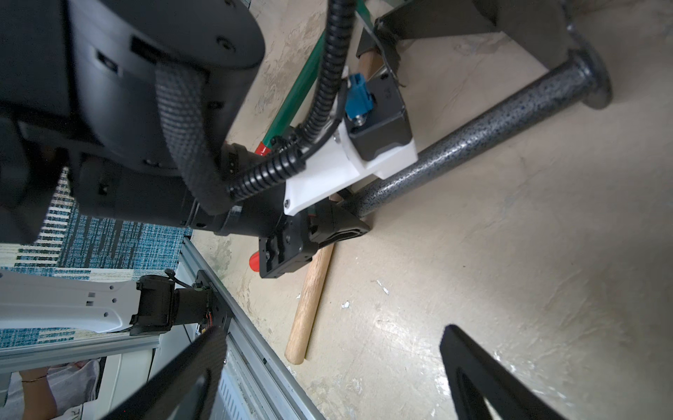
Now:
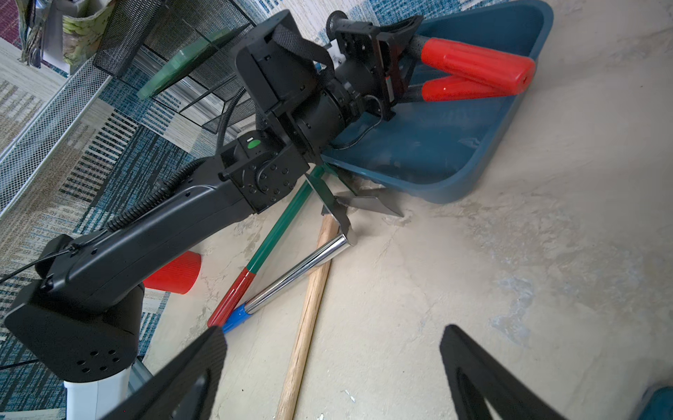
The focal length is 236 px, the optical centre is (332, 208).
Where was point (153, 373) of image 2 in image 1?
[198, 249]
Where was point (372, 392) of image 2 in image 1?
[412, 287]
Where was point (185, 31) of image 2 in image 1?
out of view
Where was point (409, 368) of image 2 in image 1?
[475, 262]
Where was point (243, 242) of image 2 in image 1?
[264, 119]
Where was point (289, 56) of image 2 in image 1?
moved
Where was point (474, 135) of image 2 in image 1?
out of view
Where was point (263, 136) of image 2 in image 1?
moved
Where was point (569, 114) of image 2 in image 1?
out of view
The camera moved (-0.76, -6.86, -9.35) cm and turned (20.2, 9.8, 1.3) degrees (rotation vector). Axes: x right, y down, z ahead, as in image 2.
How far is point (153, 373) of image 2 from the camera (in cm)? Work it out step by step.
In image 1: (198, 249)
Lens distortion: small, but non-square pixels can throw off triangulation
Depth ≈ 57.6 cm
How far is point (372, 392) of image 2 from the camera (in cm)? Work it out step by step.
In image 1: (412, 287)
Lens distortion: small, but non-square pixels can throw off triangulation
Depth ≈ 27.4 cm
